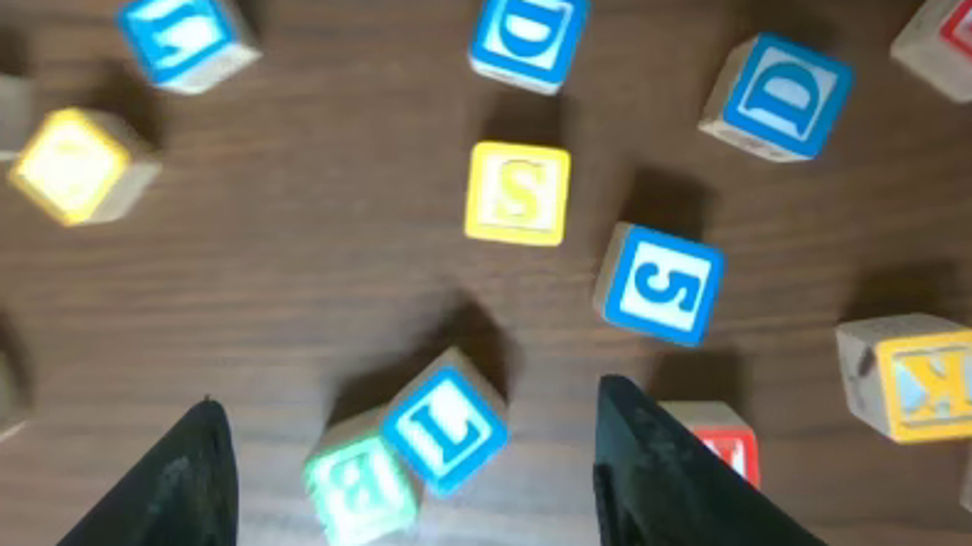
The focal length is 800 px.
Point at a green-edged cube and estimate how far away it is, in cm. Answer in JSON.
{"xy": [362, 488], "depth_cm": 25.4}
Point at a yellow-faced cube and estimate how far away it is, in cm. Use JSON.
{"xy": [515, 207], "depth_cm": 25.1}
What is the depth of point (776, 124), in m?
0.241
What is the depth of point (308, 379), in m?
0.288
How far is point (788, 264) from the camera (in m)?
0.269
